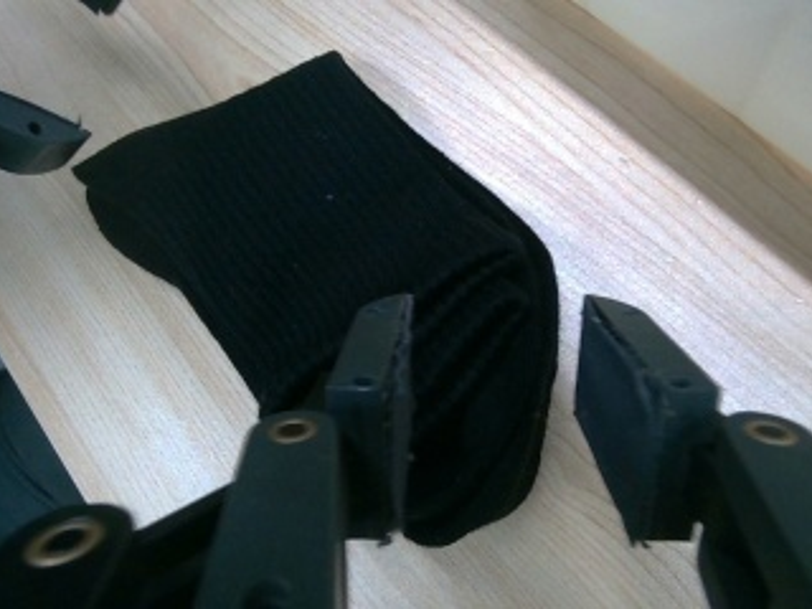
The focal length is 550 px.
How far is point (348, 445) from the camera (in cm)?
7.3
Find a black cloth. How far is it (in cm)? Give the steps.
Position in the image: (280, 199)
Edges: (249, 383), (461, 171)
Size in the image = sqrt((461 - 249)**2 + (383 - 171)**2) = 300 px
Real size ~ 8.4 cm
Distance from the camera = focal length * real size / size in the image = 550 * 8.4 / 300 = 15.4 cm
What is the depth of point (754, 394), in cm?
14.0
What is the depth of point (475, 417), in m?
0.143
